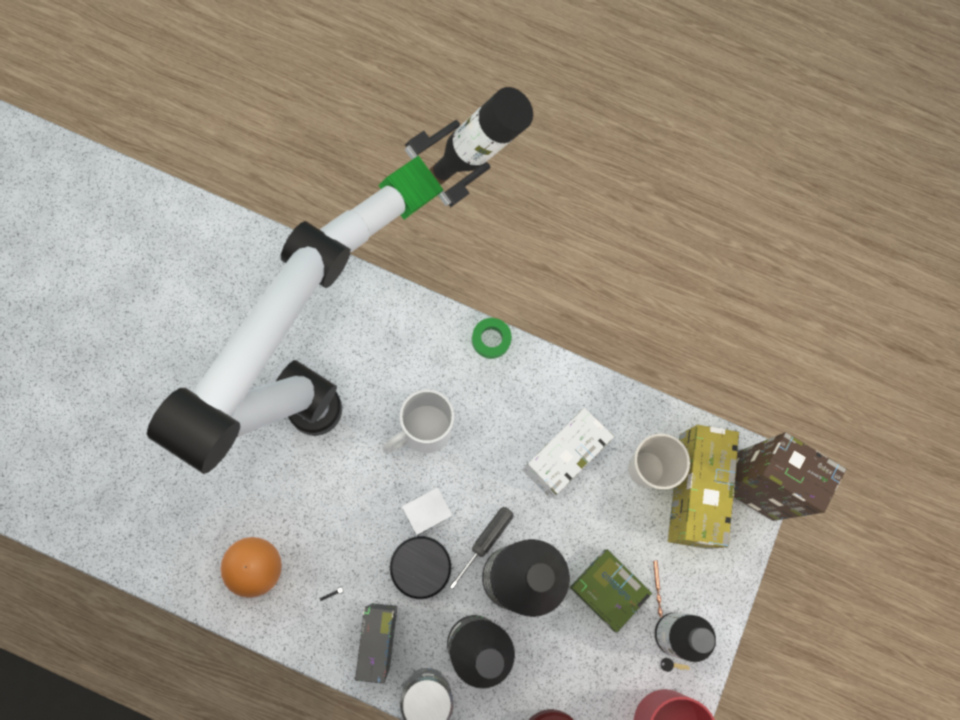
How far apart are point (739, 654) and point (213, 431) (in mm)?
1492

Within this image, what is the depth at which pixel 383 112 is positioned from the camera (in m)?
2.201

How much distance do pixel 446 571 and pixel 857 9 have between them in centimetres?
194.8

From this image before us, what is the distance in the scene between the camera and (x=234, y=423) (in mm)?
854

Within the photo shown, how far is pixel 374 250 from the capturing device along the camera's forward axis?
2.116 meters

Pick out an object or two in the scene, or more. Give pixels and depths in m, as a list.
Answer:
- box [568,453]: 1.239 m
- cup [659,462]: 1.315 m

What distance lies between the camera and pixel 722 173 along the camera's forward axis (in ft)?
7.279

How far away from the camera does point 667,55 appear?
2.287 meters

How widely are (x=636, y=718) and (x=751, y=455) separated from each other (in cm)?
39.2

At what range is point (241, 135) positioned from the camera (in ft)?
7.101

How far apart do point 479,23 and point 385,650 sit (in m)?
1.705

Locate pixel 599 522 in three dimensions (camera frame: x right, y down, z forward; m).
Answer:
(0.172, 0.234, 1.293)

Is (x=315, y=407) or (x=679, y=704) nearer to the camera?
(x=315, y=407)

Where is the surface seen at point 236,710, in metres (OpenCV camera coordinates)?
(-0.505, 0.726, 1.862)

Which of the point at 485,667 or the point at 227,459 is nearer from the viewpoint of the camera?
the point at 485,667

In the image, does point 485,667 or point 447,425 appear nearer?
point 485,667

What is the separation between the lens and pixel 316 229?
43.36 inches

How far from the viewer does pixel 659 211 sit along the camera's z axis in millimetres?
2184
